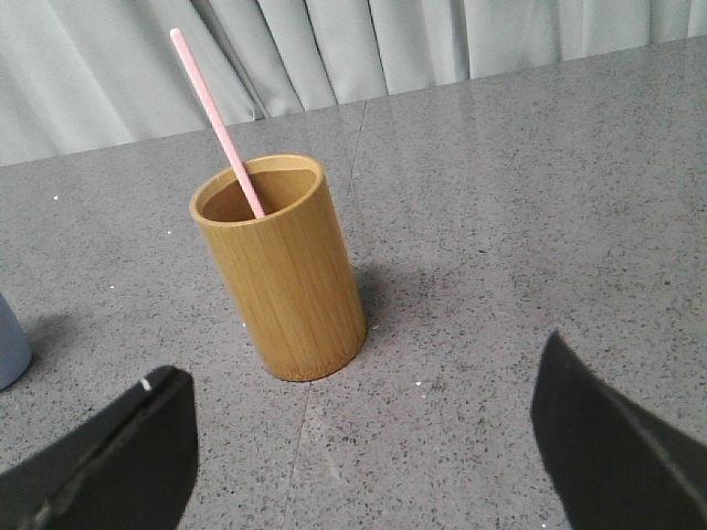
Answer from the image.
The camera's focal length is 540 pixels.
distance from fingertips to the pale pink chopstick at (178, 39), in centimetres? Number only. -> 27.9
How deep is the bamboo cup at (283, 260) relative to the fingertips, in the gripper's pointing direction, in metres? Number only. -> 0.189
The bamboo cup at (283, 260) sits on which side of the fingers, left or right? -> left
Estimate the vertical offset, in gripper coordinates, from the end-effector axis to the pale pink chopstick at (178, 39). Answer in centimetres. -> 7.5 up
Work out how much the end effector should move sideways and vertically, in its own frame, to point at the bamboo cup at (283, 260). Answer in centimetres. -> 4.2 left, then 4.1 down
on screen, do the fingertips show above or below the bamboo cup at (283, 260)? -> below
